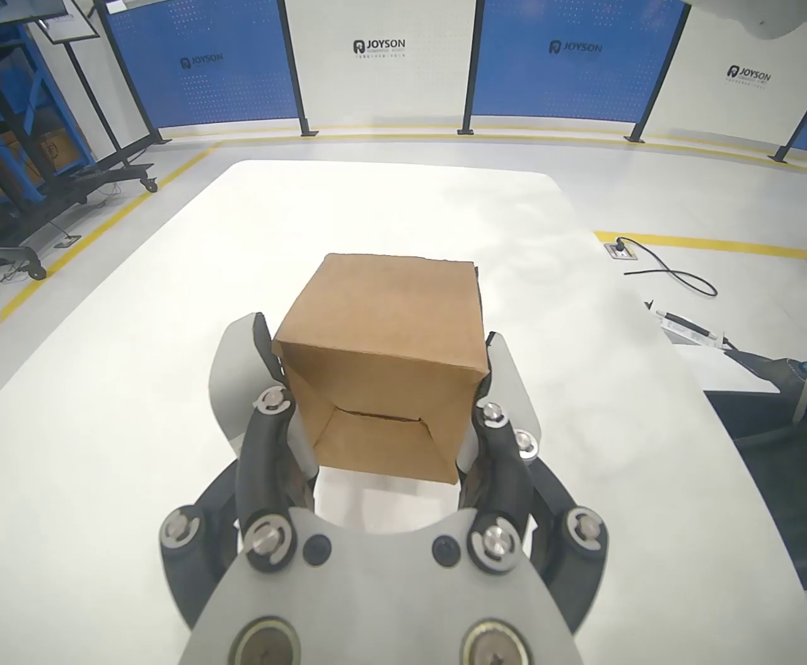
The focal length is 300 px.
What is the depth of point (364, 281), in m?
0.142
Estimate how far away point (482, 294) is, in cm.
31.4
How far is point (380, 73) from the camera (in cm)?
229.5
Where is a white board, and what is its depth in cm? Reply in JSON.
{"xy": [413, 77], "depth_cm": 229.6}
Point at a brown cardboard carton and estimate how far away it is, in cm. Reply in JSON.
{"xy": [379, 345], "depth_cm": 10.5}
